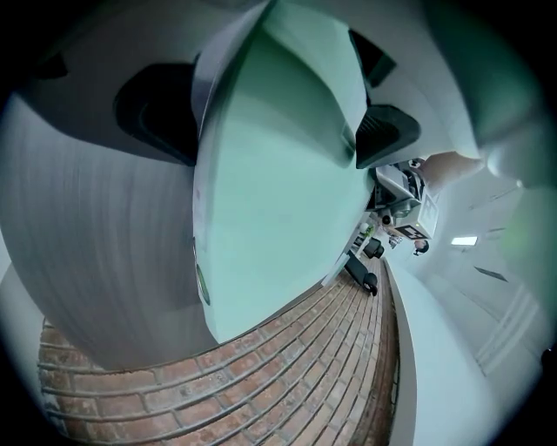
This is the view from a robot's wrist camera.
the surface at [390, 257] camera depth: 303 cm
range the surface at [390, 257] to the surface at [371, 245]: 138 cm
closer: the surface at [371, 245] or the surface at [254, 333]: The surface at [254, 333]
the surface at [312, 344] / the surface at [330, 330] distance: 15 cm
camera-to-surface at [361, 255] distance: 260 cm
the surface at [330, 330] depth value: 53 cm
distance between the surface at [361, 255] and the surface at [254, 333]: 295 cm
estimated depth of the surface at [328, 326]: 55 cm
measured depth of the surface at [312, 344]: 43 cm
